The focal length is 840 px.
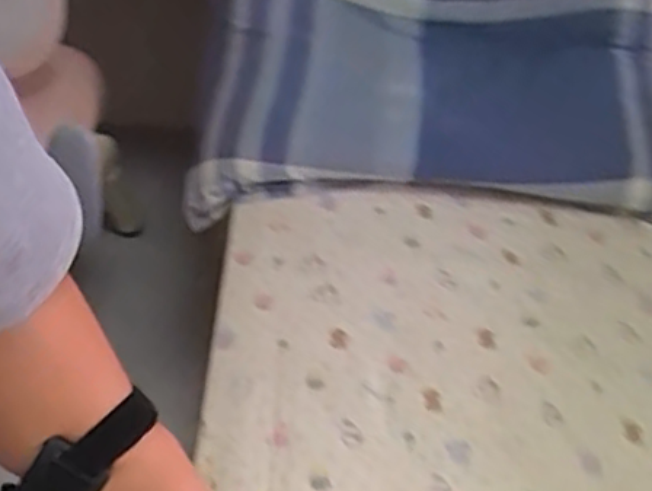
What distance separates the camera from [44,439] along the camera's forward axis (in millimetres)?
418

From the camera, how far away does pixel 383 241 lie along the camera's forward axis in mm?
1076

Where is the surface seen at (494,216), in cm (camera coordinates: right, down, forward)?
(23.2, -4.0, 115.5)

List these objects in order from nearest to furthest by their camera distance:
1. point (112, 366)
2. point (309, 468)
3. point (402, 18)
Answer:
point (112, 366) < point (309, 468) < point (402, 18)

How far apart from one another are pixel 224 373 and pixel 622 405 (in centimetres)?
43.8

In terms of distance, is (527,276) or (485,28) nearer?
(527,276)

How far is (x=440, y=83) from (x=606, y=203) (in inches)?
11.33

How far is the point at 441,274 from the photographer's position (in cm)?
105.2

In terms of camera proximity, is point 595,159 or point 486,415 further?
point 595,159

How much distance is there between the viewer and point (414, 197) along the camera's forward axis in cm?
115.4

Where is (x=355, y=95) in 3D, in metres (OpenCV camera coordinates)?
(0.044, -0.224, 1.248)

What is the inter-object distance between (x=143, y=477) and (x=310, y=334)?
542 mm

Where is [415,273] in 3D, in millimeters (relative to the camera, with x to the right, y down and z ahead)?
(112, 35, 1049)

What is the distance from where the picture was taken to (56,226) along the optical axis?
38.8 cm

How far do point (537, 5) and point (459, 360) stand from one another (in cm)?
68.8

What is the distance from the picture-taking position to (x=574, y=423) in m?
0.900

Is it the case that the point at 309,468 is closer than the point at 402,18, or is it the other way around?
the point at 309,468

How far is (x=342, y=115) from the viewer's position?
1.281 metres

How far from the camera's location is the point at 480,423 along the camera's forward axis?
894mm

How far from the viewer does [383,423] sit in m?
0.881

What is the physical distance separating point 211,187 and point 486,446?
511 mm

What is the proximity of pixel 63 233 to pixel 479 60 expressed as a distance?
90.8cm

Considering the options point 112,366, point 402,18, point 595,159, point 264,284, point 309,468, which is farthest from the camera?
point 402,18
